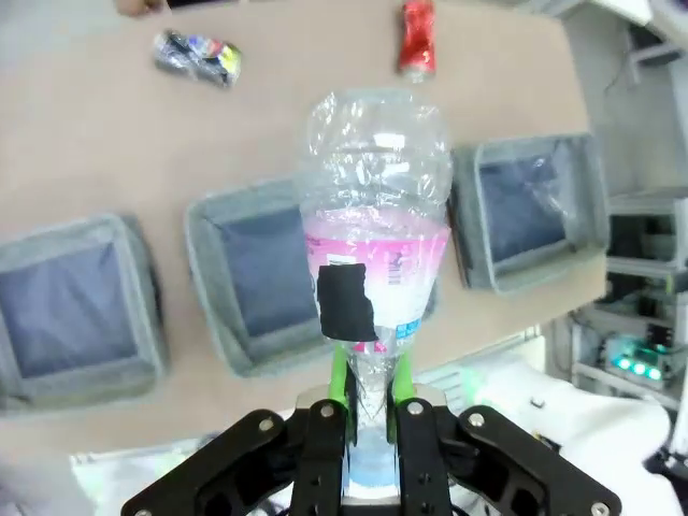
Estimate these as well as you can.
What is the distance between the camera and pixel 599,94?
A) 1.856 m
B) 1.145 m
A) 1.856 m
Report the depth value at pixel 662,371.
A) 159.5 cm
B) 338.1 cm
A) 159.5 cm
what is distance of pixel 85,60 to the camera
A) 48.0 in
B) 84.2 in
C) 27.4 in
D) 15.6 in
D) 15.6 in
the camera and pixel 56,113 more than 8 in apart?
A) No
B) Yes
B) Yes
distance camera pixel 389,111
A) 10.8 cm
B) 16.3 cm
A) 10.8 cm
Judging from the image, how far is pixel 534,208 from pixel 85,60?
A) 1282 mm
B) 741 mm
B) 741 mm
